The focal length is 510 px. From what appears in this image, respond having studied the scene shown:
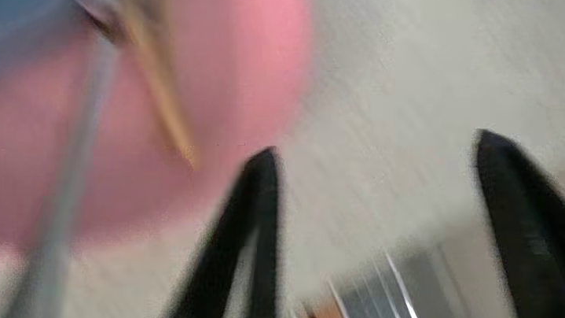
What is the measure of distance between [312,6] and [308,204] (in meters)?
0.105

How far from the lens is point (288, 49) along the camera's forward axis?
22.3cm

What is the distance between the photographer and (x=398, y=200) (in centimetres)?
25.8

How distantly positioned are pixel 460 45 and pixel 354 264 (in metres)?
0.151

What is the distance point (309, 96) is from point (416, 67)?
0.070 metres

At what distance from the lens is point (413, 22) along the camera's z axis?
0.961 ft

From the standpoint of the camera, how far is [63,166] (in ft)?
0.662

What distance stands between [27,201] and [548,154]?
281 mm

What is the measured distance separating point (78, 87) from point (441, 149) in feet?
0.592

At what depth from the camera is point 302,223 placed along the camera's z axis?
0.786ft

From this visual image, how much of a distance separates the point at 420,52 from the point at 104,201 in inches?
7.37

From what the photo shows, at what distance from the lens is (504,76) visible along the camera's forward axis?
1.009 feet

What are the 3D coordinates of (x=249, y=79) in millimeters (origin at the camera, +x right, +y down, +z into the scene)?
(-14, -34, 229)

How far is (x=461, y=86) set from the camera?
293 millimetres

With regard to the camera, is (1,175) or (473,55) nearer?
(1,175)

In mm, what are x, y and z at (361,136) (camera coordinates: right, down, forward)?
(41, -11, 262)

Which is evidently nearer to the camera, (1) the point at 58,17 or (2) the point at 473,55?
(1) the point at 58,17

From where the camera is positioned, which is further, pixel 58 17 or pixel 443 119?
pixel 443 119

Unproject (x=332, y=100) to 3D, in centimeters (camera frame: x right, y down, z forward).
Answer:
(2.6, -3.0, 26.2)

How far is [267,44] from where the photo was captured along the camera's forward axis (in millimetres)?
228

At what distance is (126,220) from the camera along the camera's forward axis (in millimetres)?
197
